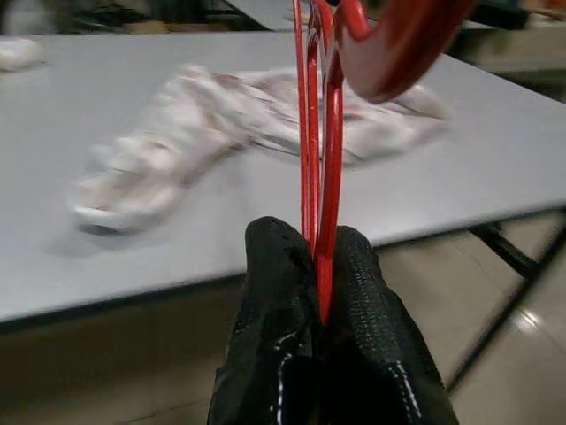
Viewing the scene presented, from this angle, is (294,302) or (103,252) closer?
(294,302)

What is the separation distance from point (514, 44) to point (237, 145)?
1.034 m

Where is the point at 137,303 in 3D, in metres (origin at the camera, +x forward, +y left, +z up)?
(0.199, 0.082, -0.051)

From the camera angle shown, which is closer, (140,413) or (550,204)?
(550,204)

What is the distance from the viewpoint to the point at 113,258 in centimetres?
21.7

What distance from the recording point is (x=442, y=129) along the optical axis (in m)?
0.392

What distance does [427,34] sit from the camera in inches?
1.95

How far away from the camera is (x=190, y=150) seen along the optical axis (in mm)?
285

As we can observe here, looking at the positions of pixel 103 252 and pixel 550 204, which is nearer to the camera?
pixel 103 252

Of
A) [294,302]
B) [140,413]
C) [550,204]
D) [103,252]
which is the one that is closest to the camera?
[294,302]

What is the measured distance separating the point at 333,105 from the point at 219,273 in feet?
0.512

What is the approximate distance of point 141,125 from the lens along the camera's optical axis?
0.297 metres

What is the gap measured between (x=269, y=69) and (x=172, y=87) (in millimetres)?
238

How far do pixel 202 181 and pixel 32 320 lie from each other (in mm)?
144

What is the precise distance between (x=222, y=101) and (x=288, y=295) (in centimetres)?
30.0

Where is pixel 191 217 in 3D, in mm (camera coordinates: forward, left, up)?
(249, 64, -4)

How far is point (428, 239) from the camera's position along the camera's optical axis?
0.833ft

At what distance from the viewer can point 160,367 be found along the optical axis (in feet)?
2.874

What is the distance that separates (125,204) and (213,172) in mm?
80

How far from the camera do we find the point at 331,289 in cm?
7.0

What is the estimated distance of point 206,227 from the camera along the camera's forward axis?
241mm

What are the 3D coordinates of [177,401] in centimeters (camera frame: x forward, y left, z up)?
(81.5, 24.3, -43.2)

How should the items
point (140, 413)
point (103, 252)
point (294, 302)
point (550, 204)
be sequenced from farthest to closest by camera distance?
point (140, 413), point (550, 204), point (103, 252), point (294, 302)
